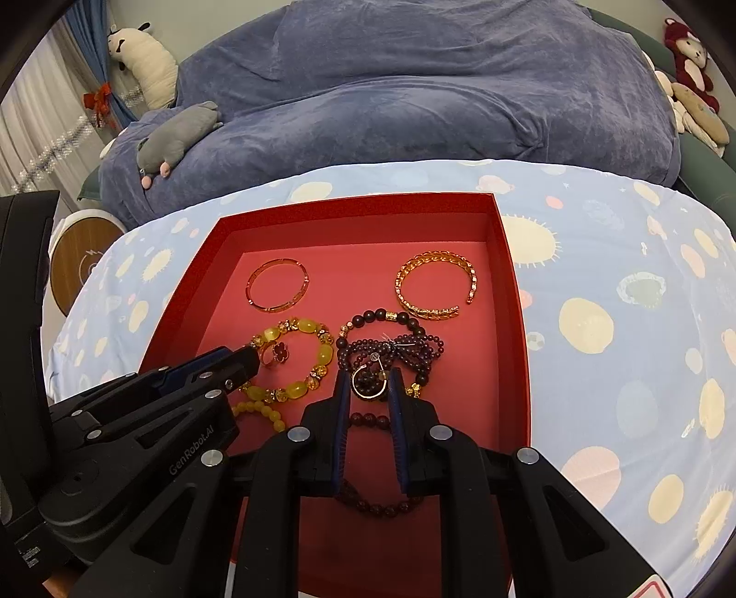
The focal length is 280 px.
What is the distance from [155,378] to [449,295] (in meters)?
0.193

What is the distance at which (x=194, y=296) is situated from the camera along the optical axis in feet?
0.693

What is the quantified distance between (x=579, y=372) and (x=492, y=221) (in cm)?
11.9

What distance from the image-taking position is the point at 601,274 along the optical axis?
175 millimetres

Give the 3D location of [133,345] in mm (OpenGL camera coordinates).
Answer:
(-270, -41, -242)

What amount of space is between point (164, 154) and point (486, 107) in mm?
1081

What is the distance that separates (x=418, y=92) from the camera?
0.610 metres

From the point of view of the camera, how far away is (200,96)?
3.082ft

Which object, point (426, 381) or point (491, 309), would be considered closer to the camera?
point (426, 381)

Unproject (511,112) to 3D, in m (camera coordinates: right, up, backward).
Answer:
(0.370, 0.515, -0.541)

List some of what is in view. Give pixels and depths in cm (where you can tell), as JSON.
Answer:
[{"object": "blue-draped sofa", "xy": [415, 83], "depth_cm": 64.9}, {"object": "knotted dark garnet bead strand", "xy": [392, 353]}, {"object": "pale blue spotted cloth", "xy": [622, 295]}]

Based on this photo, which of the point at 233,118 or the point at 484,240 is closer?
the point at 484,240

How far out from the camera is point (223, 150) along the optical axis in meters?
0.720

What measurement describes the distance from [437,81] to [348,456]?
947mm

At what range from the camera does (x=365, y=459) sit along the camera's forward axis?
0.145 m

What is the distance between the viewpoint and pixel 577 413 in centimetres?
12.9

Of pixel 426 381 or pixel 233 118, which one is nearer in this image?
pixel 426 381

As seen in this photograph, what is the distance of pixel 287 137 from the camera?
66.9 centimetres
